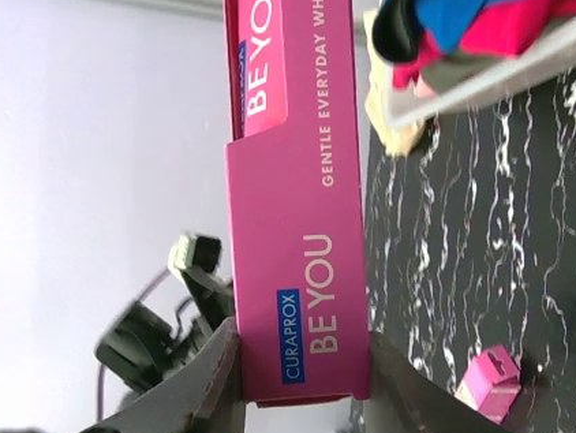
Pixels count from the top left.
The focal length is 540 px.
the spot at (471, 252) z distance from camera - 0.575 meters
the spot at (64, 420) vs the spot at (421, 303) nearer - the spot at (421, 303)
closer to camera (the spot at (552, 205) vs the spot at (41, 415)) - the spot at (552, 205)
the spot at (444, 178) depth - 0.654 meters
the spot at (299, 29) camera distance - 0.128 meters
